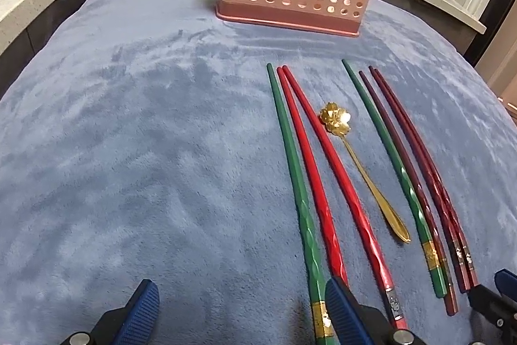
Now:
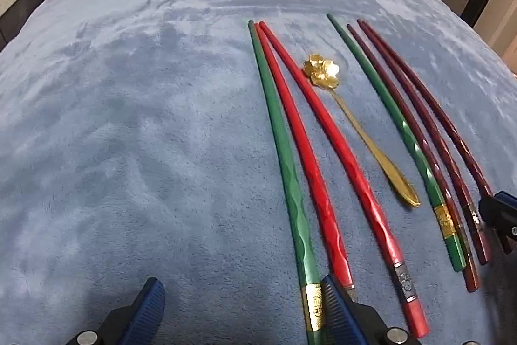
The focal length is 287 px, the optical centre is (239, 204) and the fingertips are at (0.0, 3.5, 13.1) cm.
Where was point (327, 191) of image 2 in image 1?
[334, 227]
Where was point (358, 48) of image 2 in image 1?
[368, 96]
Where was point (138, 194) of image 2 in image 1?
[178, 219]
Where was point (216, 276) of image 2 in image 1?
[243, 291]
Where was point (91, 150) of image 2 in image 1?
[134, 175]
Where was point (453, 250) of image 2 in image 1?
[436, 280]
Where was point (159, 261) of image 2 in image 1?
[195, 276]
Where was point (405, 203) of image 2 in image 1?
[398, 240]
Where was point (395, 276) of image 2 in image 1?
[386, 299]
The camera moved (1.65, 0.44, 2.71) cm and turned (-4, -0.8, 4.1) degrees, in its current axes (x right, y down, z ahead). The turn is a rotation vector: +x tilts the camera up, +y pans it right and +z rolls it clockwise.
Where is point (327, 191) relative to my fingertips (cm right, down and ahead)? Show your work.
Same point in image 1: (334, 227)
Lens distortion: too large to triangulate
Depth: about 13.9 cm
Right of the camera = (x - centre x) * depth / focal length = (327 - 239) * 13.9 / 287 = 4.3 cm
Down from the camera = (y - centre y) * depth / focal length = (191 - 204) * 13.9 / 287 = -0.6 cm
From the fingertips = (right, down, depth) - fingertips = (4.3, -0.6, 13.9) - (0.0, 3.5, 13.1) = (4.3, -4.1, 0.8) cm
Is that point where the fingertips would close? no
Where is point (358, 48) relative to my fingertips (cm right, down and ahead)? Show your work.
Same point in image 1: (368, 96)
Lens distortion: too large to triangulate
Depth: about 19.8 cm
Right of the camera: about 9.8 cm
Down from the camera: about -12.9 cm
From the fingertips = (right, down, depth) - fingertips = (9.8, -12.9, 19.8) - (0.0, 3.5, 13.1) = (9.8, -16.4, 6.7) cm
Is that point where the fingertips would close? no
